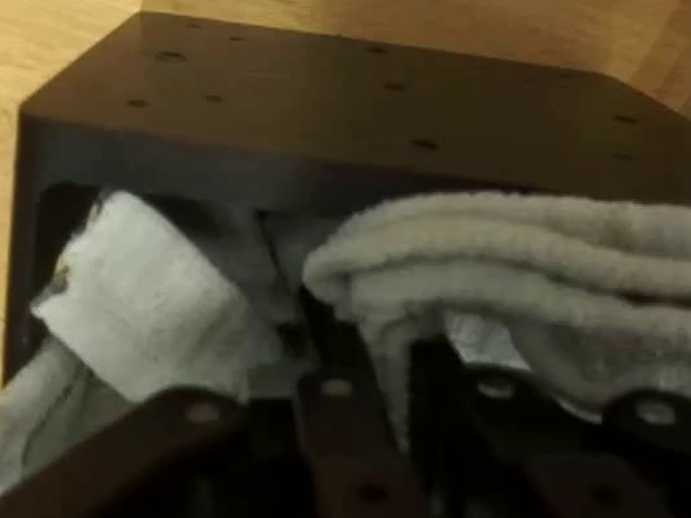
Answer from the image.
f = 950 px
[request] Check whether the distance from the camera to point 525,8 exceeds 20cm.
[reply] yes
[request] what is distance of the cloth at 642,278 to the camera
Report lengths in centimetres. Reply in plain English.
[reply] The z-distance from the camera to the cloth at 642,278 is 13.7cm.
